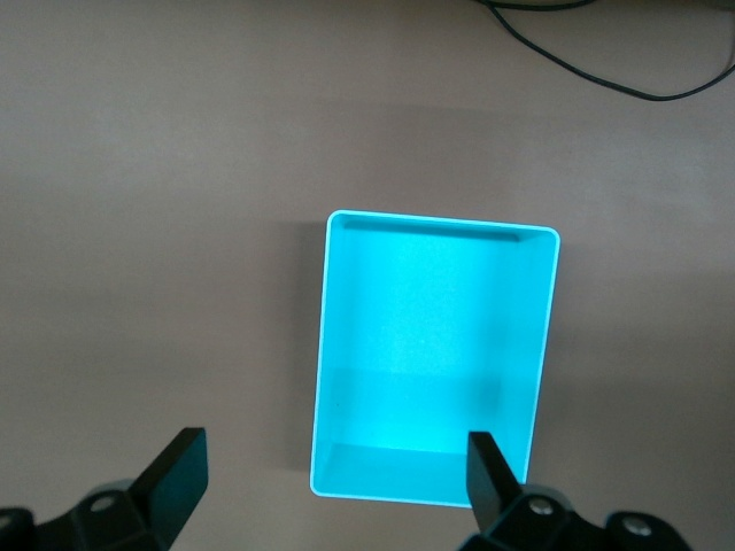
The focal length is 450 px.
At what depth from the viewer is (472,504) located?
13.8cm

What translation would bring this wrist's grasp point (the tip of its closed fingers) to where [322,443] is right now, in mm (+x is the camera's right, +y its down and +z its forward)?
(-44, 130, 342)

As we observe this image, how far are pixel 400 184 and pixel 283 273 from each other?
0.19 m

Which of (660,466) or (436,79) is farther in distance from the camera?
(660,466)

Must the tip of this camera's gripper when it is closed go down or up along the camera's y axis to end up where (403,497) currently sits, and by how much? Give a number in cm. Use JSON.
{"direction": "down", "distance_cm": 18.6}

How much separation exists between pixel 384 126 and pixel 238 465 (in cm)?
48.6

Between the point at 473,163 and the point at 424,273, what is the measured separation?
0.15 m

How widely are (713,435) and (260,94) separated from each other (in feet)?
2.42

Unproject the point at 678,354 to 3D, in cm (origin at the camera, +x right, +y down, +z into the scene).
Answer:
(40.2, 10.0, 57.5)

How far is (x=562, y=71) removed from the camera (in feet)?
1.76

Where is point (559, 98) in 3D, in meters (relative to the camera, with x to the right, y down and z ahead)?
(0.232, -0.220, 0.541)

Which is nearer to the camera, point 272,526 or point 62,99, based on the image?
point 62,99

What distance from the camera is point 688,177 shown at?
55.0 cm

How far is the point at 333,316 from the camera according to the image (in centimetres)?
51.1

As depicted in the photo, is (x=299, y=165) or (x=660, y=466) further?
(x=660, y=466)

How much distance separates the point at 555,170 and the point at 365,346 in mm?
325

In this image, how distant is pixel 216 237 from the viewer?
565 millimetres

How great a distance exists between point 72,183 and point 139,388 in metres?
0.28

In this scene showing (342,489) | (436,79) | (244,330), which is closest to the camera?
(342,489)

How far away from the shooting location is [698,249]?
0.56m

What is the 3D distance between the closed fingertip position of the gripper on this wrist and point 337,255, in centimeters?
35.2

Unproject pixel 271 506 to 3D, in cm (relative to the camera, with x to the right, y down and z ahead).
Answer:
(-13.6, 31.6, 60.8)

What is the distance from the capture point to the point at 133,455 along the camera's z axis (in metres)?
0.60

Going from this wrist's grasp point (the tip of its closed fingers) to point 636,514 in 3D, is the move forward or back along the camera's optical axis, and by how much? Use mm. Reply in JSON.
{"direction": "back", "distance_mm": 65}

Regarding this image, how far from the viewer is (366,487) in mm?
506

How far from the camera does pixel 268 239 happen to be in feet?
1.85

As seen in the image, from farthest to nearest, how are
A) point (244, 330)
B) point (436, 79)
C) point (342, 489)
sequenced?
point (244, 330)
point (436, 79)
point (342, 489)
